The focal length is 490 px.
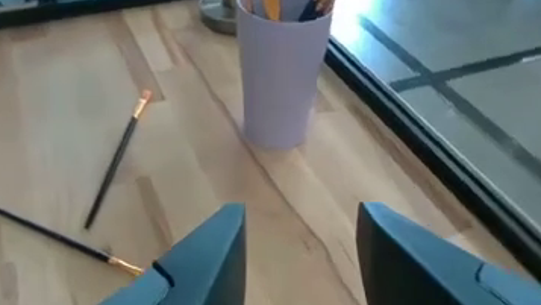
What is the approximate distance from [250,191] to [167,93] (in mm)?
158

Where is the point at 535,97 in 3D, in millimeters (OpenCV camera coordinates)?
(1082, -223, 2002)

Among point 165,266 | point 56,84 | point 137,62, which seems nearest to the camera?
point 165,266

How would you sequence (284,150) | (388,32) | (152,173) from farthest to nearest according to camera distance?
1. (388,32)
2. (284,150)
3. (152,173)

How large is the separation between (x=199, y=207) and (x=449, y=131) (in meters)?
1.610

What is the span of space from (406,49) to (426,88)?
316 millimetres

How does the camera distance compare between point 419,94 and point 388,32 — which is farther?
point 388,32

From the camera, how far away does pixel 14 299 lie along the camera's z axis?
0.324 meters

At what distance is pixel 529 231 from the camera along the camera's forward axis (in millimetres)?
371

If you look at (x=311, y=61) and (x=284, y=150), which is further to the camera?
(x=284, y=150)

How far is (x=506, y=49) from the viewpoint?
2.284 meters

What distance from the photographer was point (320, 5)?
38.0 centimetres

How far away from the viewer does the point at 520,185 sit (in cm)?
163.2

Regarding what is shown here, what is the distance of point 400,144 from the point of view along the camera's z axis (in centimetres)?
45.8

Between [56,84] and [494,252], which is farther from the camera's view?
[56,84]

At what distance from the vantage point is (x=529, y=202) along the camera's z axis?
1.576 meters

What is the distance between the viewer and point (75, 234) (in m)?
0.364

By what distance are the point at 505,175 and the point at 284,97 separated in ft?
4.884

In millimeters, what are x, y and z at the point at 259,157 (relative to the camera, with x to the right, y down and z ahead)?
(-9, 4, 438)

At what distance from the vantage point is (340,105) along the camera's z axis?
19.70 inches

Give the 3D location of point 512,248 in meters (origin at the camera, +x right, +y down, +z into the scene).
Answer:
(0.182, 0.072, 0.371)

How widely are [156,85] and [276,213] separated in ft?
0.673

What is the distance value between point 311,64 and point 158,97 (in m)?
0.178
